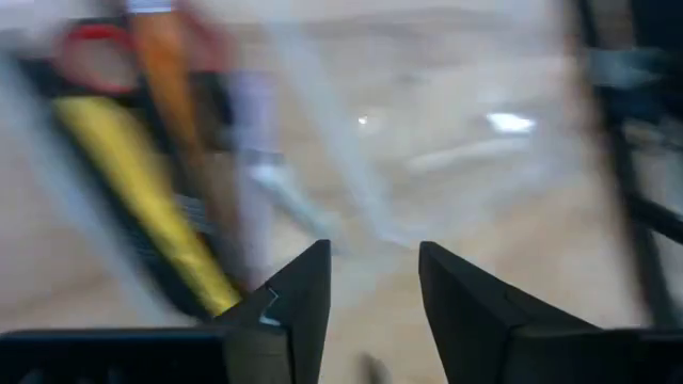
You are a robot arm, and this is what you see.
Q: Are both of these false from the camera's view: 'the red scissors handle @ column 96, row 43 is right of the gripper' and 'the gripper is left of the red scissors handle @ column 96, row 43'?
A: yes
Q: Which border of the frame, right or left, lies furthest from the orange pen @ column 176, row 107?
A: right
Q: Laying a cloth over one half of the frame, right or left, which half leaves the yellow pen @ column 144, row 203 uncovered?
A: right
